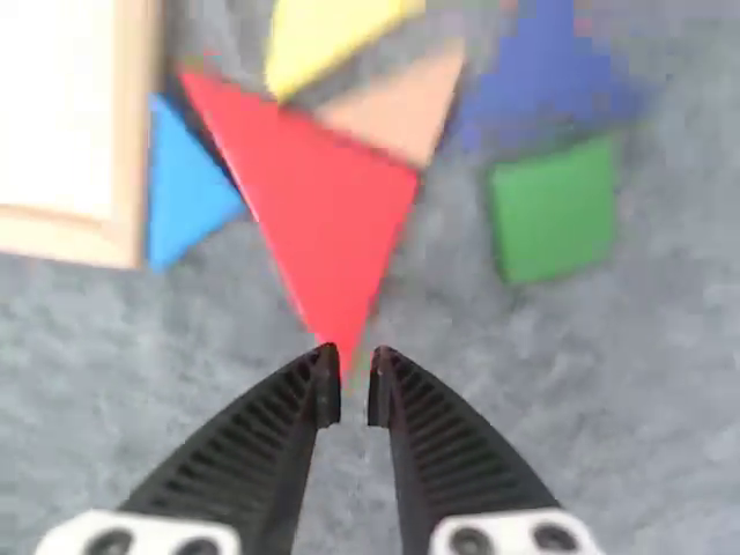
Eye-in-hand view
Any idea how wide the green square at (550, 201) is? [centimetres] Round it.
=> 4 cm.
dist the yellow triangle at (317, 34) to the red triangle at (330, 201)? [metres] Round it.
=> 0.05 m.
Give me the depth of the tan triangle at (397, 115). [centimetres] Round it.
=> 15 cm.
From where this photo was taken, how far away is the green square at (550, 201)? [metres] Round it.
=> 0.17 m.
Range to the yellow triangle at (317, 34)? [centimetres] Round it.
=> 15 cm.
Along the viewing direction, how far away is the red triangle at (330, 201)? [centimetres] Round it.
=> 16 cm.
